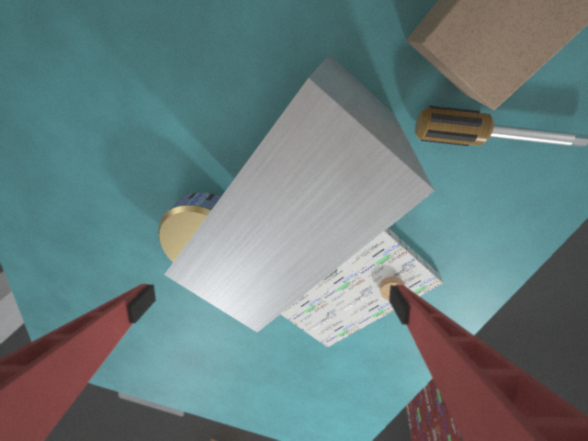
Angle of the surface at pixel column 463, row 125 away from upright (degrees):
82
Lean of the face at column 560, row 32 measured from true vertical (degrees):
90
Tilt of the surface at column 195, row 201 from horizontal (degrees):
89
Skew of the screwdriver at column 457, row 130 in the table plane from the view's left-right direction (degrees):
4
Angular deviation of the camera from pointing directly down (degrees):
33
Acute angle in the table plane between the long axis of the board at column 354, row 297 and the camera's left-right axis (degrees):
50
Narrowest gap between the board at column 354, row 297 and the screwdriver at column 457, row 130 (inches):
3
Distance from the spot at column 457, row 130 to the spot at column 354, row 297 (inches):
7
